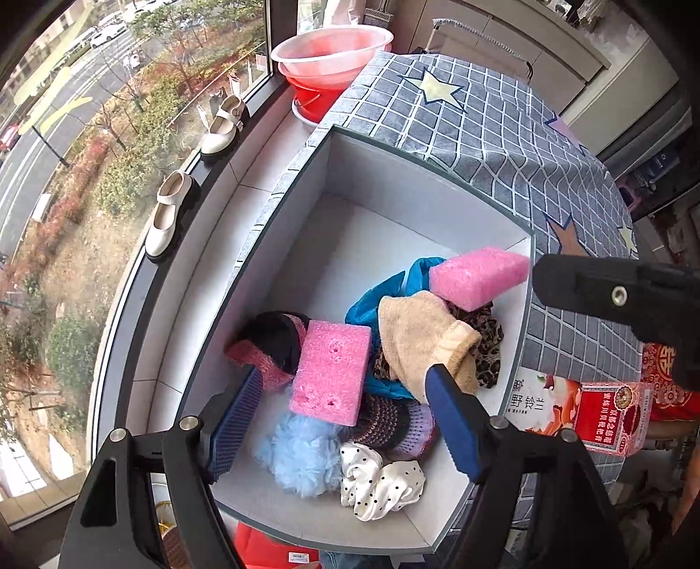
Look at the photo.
Question: Estimate depth: the pink sponge located at (331, 373).
Answer: approx. 174 millimeters

Question: Estimate depth: the white dotted scrunchie located at (383, 479).
Answer: approx. 162 millimeters

Question: Estimate depth: the fluffy blue ball located at (302, 451).
Answer: approx. 178 millimeters

Question: Estimate depth: the white box located at (394, 188).
Answer: approx. 228 millimeters

